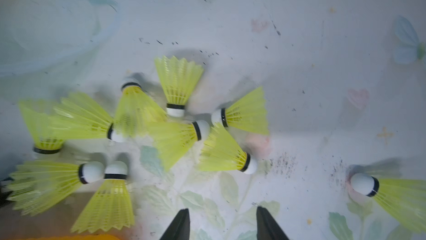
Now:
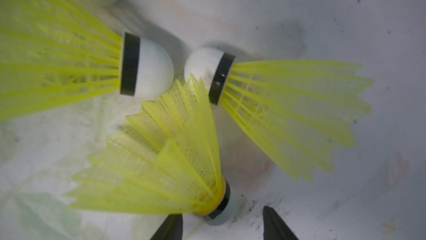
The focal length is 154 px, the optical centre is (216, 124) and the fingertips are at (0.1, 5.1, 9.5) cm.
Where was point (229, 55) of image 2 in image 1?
[222, 108]
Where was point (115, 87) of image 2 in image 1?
[194, 141]
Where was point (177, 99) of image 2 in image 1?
[214, 133]
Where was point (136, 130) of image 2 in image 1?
[205, 152]
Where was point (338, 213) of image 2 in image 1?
[331, 143]
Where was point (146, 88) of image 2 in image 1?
[204, 135]
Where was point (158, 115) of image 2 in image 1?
[210, 143]
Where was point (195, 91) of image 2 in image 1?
[218, 126]
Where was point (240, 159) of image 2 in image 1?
[252, 142]
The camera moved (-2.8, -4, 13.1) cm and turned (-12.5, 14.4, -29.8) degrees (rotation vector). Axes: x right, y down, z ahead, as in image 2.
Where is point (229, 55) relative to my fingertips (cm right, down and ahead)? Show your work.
Match in image 1: (222, 108)
Lens distortion: small
Without the rotation = (222, 108) rotated by (12.5, -14.4, 29.8) degrees = (201, 69)
Parallax in x = 201 − 229 = -28 px
Pixels from centre = 201 − 216 = -15 px
Depth = (focal length × move right − pixels from centre × move ahead) ÷ parallax = (154 × (-2.8) − (-15) × 13.1) ÷ (-28) = (-431.2 − (-196.5)) ÷ (-28) = -234.7 ÷ (-28) = 8.4 cm
Right of the camera ≈ 0.7 cm
Down from the camera ≈ -3.5 cm
From the fingertips = (right, down, depth) − fingertips = (0.7, -3.5, 8.4) − (0.1, 5.1, 9.5) = (0.6, -8.6, -1.1) cm
Would closing now pinch that exact spot? no
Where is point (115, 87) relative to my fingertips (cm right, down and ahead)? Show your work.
Match in image 1: (194, 141)
Lens distortion: small
Without the rotation = (194, 141) rotated by (12.5, -14.4, 29.8) degrees = (156, 84)
Parallax in x = 156 − 115 = 41 px
Pixels from centre = 156 − 216 = -60 px
Depth = (focal length × move right − pixels from centre × move ahead) ÷ parallax = (154 × (-2.8) − (-60) × 13.1) ÷ 41 = (-431.2 − (-786)) ÷ 41 = 354.8 ÷ 41 = 8.7 cm
Right of the camera = (x − centre x) × depth ÷ focal length = (115 − 216) × 8.7 ÷ 154 = -5.7 cm
Down from the camera = (y − centre y) × depth ÷ focal length = (87 − 124) × 8.7 ÷ 154 = -2.1 cm
From the fingertips = (right, down, depth) − fingertips = (-5.7, -2.1, 8.7) − (0.1, 5.1, 9.5) = (-5.8, -7.2, -0.8) cm
Would closing now pinch that exact spot? no
